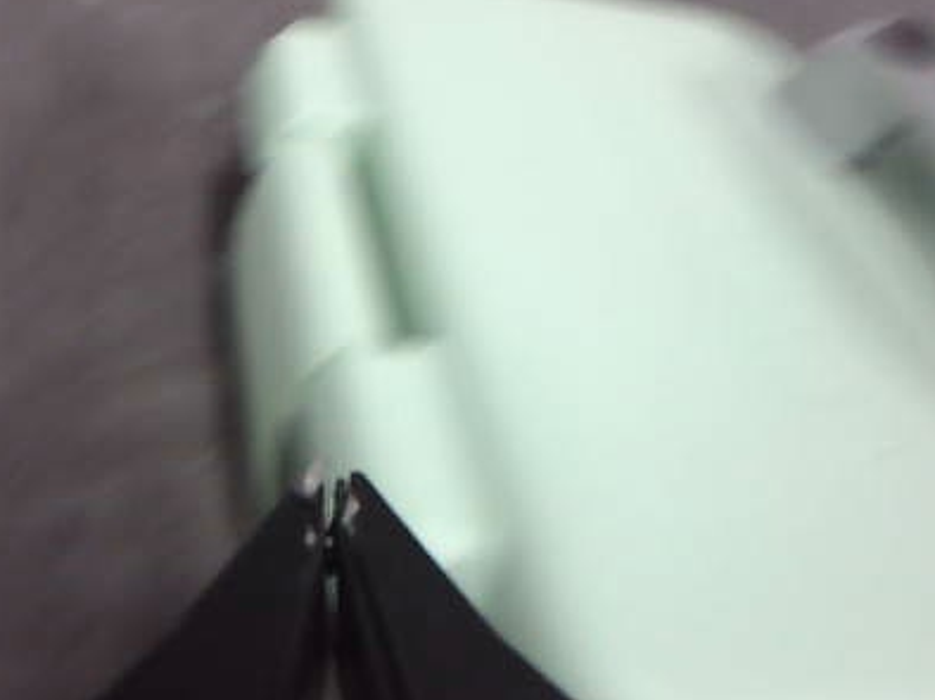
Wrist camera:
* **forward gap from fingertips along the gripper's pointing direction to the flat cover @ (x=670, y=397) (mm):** 89
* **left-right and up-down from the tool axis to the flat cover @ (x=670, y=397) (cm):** right by 6.8, down by 3.3
